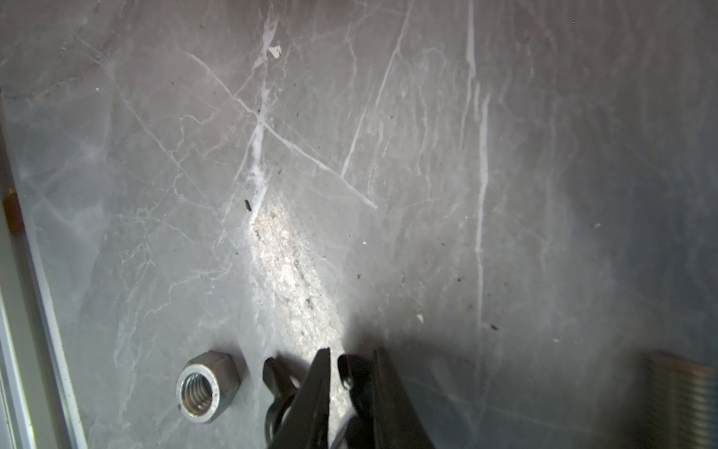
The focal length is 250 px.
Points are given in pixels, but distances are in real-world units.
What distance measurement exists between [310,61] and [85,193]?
16.0 cm

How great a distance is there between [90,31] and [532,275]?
0.932 ft

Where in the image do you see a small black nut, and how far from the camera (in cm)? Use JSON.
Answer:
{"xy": [348, 367], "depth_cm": 10.4}

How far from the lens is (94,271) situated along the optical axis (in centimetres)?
15.0

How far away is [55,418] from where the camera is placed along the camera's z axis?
0.164 metres

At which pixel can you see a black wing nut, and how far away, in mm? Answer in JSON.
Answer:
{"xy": [276, 382], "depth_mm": 105}

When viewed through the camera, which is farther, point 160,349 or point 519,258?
point 160,349

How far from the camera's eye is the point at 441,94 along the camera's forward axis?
0.346ft

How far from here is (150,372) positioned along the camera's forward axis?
13.4cm

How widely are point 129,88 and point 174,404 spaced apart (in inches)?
6.73

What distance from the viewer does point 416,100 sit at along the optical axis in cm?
10.8

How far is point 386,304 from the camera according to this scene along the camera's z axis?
10.6 cm

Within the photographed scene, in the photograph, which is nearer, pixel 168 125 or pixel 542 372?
pixel 542 372

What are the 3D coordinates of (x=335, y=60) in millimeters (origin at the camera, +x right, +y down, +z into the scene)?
(-7, -70, 119)

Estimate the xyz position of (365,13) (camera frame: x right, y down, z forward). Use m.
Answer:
(0.007, -0.089, 0.116)

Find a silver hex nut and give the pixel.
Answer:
[206,386]

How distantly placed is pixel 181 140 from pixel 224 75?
41mm

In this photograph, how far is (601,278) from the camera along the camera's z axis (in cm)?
8.8

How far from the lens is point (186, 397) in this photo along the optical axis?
0.114 meters

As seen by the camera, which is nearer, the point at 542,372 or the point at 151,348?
the point at 542,372
